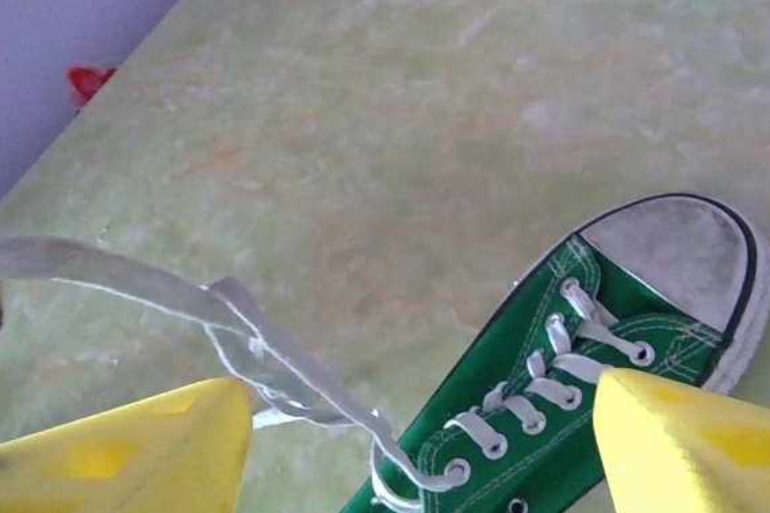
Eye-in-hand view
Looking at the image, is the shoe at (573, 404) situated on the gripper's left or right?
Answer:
right
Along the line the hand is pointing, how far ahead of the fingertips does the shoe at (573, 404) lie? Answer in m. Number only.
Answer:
0.078
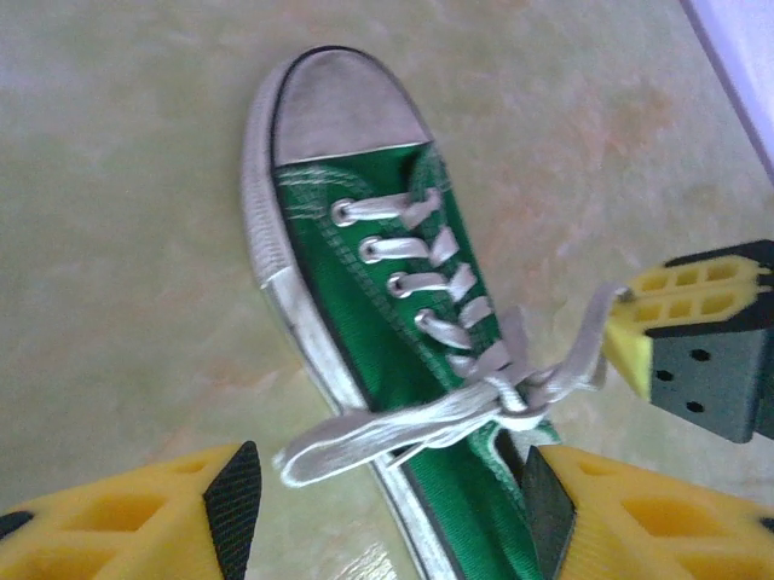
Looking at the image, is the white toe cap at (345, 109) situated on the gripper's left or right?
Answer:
left
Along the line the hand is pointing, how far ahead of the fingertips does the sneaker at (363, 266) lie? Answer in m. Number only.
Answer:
0.092
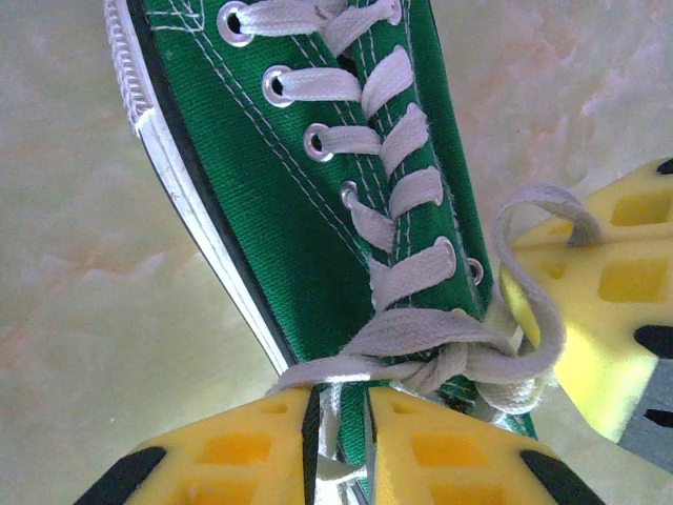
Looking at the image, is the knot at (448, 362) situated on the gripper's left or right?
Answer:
right
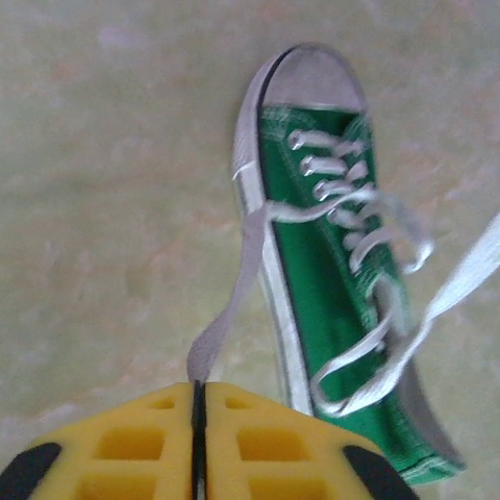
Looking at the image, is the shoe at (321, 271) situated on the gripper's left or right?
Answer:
right
